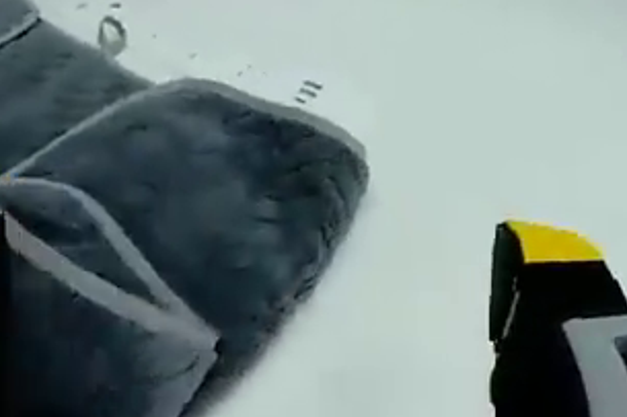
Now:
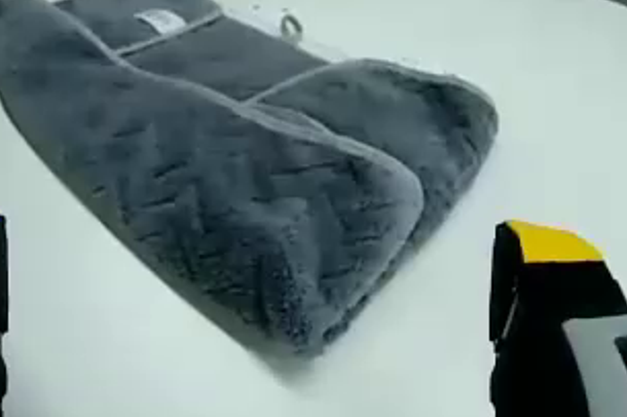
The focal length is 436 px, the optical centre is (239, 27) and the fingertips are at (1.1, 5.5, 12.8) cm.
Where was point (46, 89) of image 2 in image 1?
out of view
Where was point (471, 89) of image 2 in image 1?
[328, 130]
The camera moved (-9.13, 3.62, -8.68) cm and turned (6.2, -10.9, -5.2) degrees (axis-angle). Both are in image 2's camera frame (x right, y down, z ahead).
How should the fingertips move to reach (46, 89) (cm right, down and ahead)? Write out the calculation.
Same point in image 1: out of view, so can't triangulate
Depth: about 28.0 cm
Right of the camera: about -13.4 cm
Down from the camera: about 4.3 cm
Offset = (right, down, depth) - fingertips = (-13.4, 4.3, 28.0) - (1.1, 5.5, 12.8) = (-14.5, -1.2, 15.2) cm
Would closing now pinch that exact spot? no
